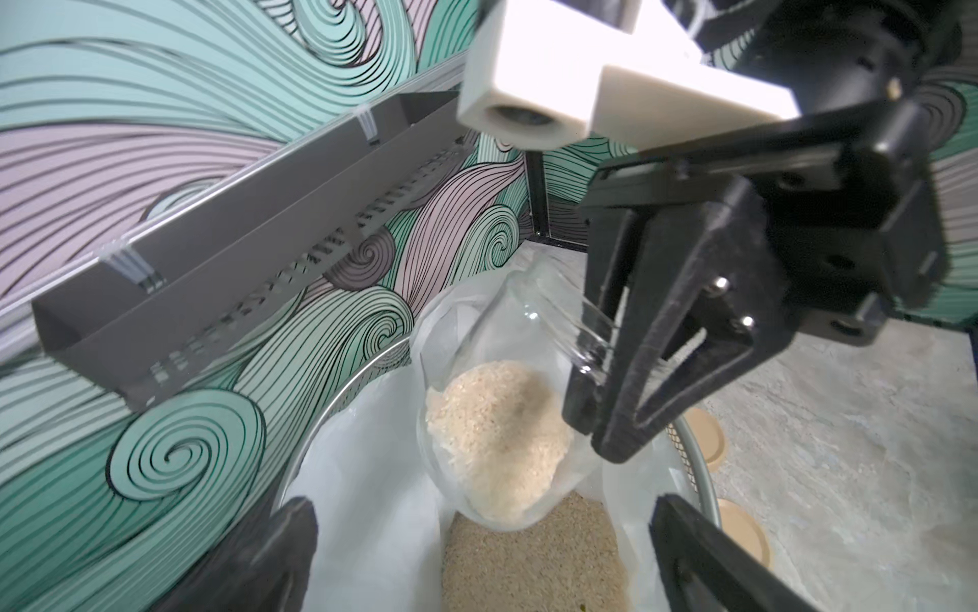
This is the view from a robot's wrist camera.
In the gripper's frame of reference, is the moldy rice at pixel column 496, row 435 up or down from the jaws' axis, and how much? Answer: 42 mm down
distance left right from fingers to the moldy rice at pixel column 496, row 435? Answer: 7 mm to the right
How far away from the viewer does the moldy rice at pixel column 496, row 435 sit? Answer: 173 mm
